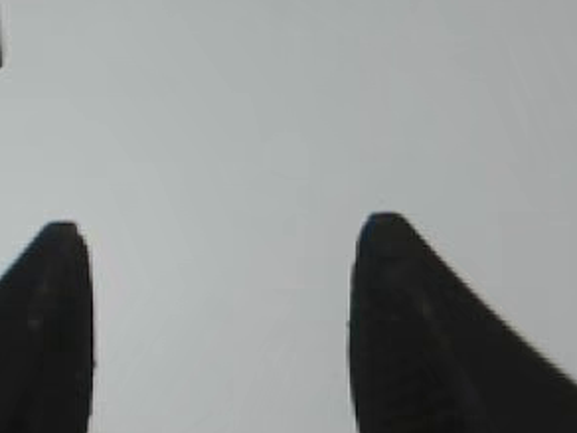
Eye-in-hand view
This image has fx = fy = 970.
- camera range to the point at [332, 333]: 341mm
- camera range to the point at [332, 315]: 343mm
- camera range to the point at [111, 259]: 347mm
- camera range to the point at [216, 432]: 323mm
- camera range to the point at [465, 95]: 391mm
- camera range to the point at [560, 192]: 373mm
